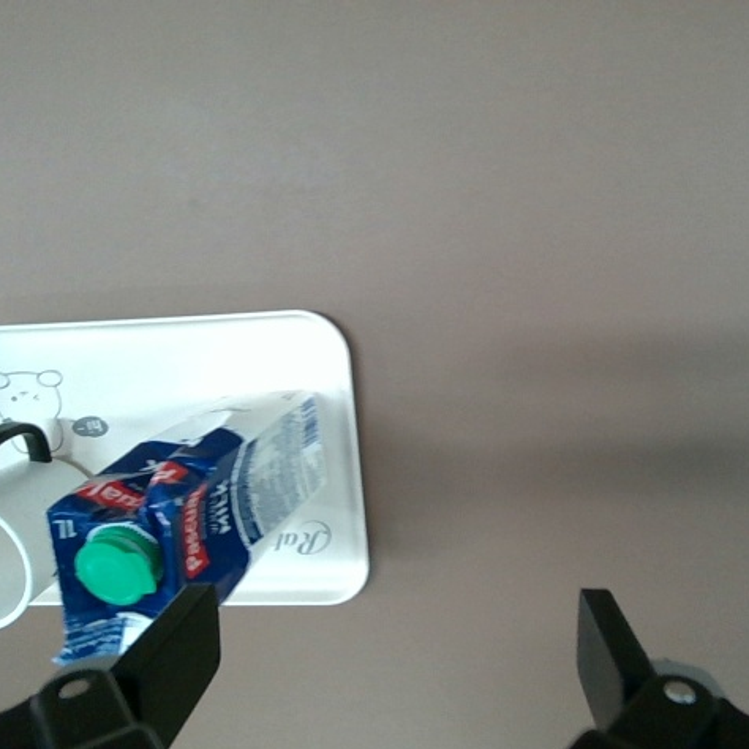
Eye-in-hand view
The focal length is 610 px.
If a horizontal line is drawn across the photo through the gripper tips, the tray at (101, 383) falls above it.
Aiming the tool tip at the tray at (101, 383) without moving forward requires 9.2 inches to the left and 1.0 inches up.
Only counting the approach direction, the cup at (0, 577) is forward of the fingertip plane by 10.2 inches.
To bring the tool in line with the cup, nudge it left.
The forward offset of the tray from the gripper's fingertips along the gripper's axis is 11.1 inches.
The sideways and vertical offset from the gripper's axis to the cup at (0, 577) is 11.9 inches to the left and 4.3 inches down.
